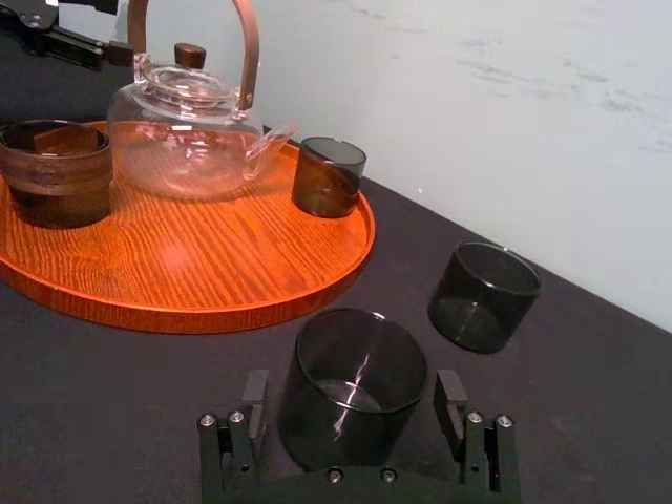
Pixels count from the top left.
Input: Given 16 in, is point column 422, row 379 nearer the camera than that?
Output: yes
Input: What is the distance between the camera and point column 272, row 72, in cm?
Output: The depth is 58.8 cm.
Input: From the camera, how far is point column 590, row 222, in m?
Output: About 0.409 m.
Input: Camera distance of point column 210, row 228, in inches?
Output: I'd estimate 13.8 in.
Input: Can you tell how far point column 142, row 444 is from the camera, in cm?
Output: The depth is 19.6 cm.
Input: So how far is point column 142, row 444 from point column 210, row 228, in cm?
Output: Straight line: 19.4 cm.
